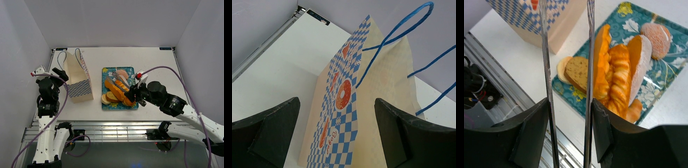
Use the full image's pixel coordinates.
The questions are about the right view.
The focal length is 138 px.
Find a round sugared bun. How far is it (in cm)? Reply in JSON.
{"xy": [654, 38], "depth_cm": 35.3}
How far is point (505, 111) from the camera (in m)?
0.446
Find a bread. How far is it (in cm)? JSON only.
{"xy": [618, 73], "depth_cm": 30.7}
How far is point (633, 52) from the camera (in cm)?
34.5
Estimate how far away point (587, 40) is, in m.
0.439
